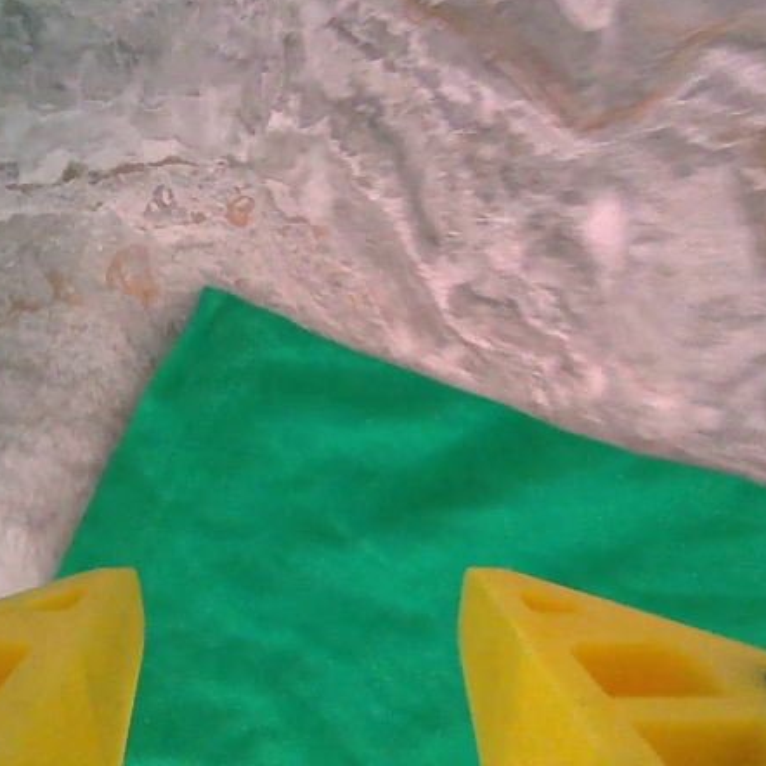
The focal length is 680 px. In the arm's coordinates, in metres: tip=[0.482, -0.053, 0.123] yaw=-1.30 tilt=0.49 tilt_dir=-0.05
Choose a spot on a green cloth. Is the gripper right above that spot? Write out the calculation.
Green cloth: at (304, 493)
Spot straight below the gripper: (242, 484)
Offset right in the picture ≈ 0.018 m
Offset up in the picture ≈ -0.003 m
Picture right, in the arm's axes = (cos(yaw), sin(yaw)) = (cos(-1.30), sin(-1.30)) = (0.267, -0.964)
Picture up, in the arm's axes = (-sin(yaw), cos(yaw)) = (0.964, 0.267)
Move = offset right × picture right + offset up × picture up = 0.018 × (0.267, -0.964) + (-0.003) × (0.964, 0.267) = (0.002, -0.018) m
New position = tip + move = (0.482, -0.053) + (0.002, -0.018) = (0.484, -0.071) m
Distance to move = √(0.002² + (-0.018)²) = 0.018 m
Lined up (within 0.02 m)? 0.018 < 0.02, so yes
